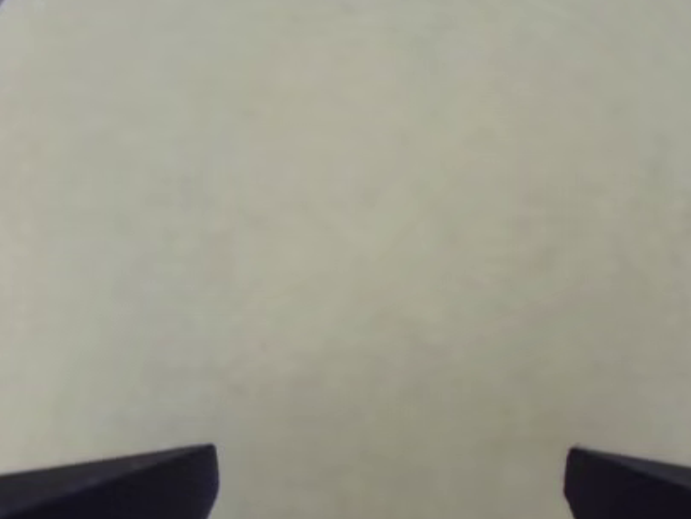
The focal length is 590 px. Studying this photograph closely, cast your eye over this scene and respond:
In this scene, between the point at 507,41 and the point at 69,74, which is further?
the point at 507,41

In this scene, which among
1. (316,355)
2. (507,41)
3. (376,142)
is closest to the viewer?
(316,355)

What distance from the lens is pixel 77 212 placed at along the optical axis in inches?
8.82

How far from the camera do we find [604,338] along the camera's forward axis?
0.225 meters

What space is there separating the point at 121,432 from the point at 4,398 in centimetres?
5.3

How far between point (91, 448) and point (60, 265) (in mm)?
73

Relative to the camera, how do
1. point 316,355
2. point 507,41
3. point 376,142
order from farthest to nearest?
1. point 507,41
2. point 376,142
3. point 316,355

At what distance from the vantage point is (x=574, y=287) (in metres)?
0.231

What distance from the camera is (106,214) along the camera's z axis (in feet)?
0.738

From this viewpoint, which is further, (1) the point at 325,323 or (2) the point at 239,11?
(2) the point at 239,11

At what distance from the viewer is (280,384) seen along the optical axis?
209 mm

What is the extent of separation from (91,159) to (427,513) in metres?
0.196

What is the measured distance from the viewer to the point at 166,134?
23.9 centimetres

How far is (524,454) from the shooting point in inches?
8.15

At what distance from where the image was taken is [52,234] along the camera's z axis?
0.723 feet

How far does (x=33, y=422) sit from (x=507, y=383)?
18.3cm

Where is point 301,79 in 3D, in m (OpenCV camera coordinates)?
(-0.020, -0.080, 0.253)

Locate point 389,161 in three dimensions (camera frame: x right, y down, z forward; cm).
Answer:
(1.8, -4.1, 24.2)

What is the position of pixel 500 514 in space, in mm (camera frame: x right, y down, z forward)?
(57, 94, 199)

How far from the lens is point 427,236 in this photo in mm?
233

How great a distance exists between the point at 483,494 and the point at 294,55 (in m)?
0.202

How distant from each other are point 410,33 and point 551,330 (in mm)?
153

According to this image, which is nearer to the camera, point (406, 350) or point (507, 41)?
point (406, 350)
